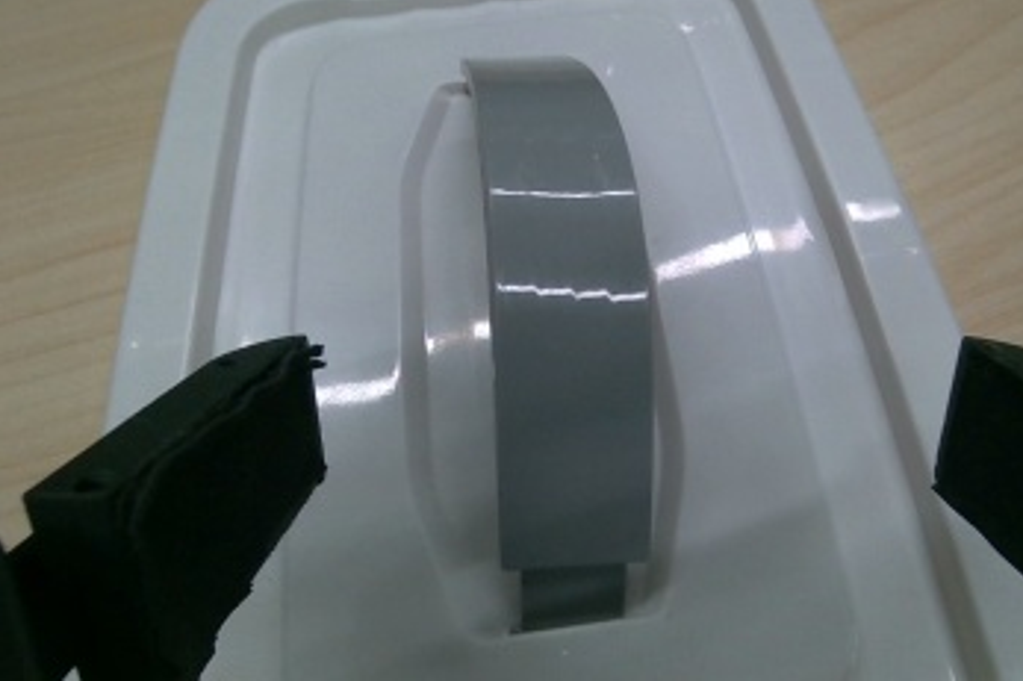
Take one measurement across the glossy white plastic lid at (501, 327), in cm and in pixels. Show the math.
Actual size ≈ 17.9 cm
Opposite edges: (125, 327), (956, 327)
Size in the image = 956 - 125 = 831 px
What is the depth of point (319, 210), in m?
0.15
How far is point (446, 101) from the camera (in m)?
0.17
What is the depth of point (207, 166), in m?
0.15
